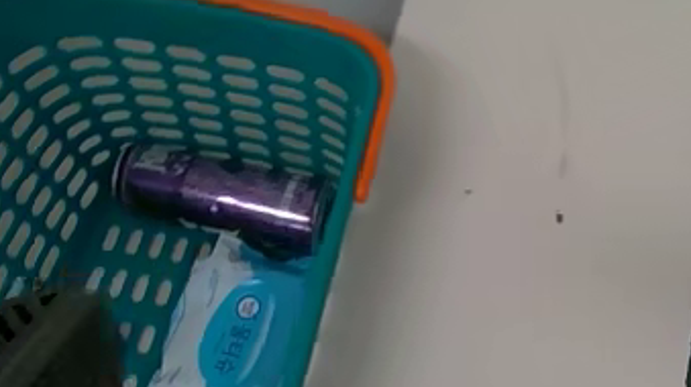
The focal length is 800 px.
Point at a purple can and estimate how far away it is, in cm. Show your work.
Pixel: (221, 196)
Opposite edges: (215, 229), (229, 159)
Span in pixels = sqrt((229 - 215)**2 + (229 - 159)**2) = 71 px
Real span ~ 5.5 cm
Distance = focal length * real span / span in pixels = 800 * 5.5 / 71 = 62.0 cm
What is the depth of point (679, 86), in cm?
53.6
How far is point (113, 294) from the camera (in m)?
0.587
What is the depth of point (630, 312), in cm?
46.4
